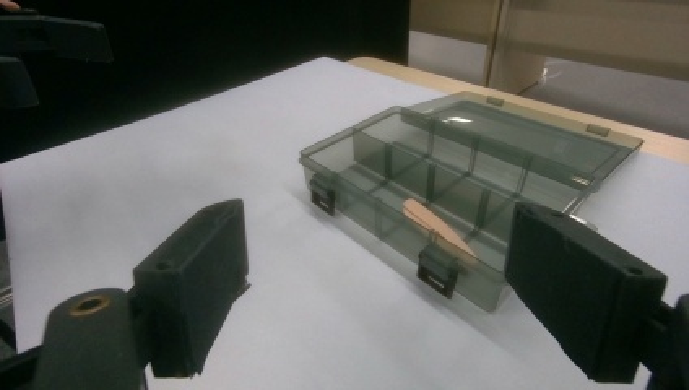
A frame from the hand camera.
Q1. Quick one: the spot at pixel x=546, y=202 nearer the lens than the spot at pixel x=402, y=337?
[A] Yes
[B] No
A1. B

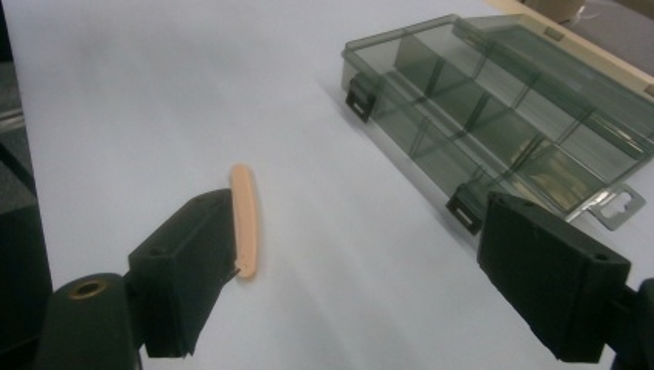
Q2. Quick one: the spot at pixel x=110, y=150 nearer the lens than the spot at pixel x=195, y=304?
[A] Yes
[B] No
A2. B

